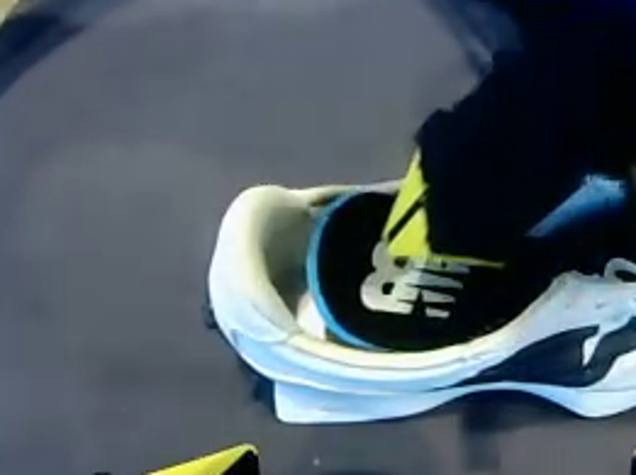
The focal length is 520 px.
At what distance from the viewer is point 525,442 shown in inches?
8.78

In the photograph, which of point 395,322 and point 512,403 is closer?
point 395,322

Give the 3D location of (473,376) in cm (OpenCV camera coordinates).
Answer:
(5.7, 5.2, 18.0)

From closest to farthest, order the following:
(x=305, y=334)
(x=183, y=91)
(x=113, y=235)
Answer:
(x=305, y=334) → (x=113, y=235) → (x=183, y=91)

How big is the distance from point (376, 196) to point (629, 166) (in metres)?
0.110

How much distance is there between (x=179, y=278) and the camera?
279 millimetres

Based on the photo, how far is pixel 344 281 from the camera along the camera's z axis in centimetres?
17.2

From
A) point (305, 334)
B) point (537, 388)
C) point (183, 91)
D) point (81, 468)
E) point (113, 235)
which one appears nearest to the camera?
point (305, 334)

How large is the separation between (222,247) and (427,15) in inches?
10.99

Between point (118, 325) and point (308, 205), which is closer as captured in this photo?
point (308, 205)

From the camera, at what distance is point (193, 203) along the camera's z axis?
0.298 metres

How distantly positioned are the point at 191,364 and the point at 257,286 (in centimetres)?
12.6

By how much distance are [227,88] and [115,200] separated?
0.103 m

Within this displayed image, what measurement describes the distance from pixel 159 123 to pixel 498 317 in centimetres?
25.6

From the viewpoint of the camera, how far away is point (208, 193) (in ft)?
0.986

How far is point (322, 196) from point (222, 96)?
18.1 cm

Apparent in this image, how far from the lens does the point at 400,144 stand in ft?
0.989

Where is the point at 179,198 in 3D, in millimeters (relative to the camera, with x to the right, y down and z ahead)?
(-84, -24, 301)

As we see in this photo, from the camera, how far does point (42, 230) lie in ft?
0.995

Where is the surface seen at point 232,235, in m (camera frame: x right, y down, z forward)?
(-0.026, -0.001, 0.153)

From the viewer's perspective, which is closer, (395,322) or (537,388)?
(395,322)

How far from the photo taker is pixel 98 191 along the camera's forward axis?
0.310m

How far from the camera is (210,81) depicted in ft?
1.113
